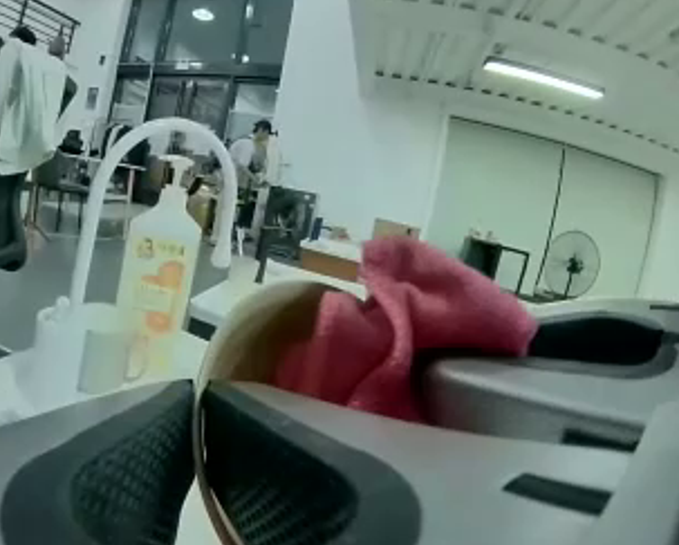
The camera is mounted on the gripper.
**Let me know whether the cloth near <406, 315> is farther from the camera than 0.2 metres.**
nope

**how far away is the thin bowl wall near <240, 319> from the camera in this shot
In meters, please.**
0.126 metres

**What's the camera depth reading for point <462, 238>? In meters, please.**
5.104 metres

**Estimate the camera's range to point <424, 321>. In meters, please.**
0.140 metres

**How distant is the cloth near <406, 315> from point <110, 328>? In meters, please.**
0.348 metres

